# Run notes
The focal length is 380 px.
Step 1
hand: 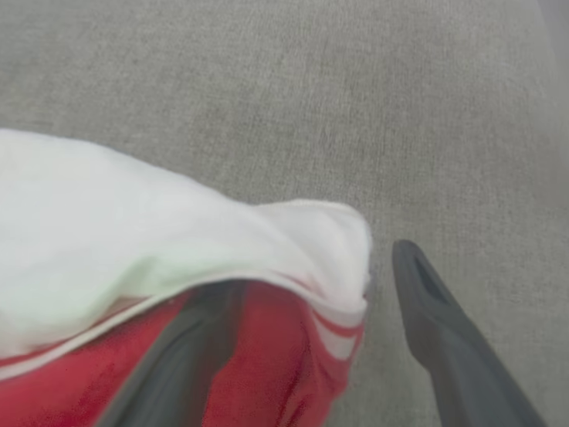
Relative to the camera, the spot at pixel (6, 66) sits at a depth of 20.5 cm.
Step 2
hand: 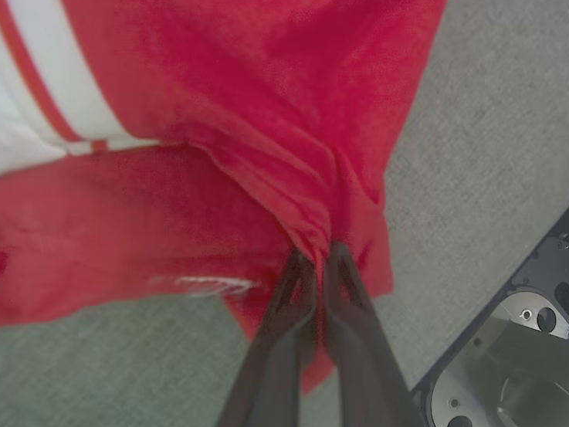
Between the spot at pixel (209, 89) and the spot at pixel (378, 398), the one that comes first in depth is the spot at pixel (378, 398).
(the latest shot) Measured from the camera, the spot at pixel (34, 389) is 10.7 cm away.
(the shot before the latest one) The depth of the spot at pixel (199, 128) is 17.9 cm.
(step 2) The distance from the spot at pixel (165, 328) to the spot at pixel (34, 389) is 3.7 cm.
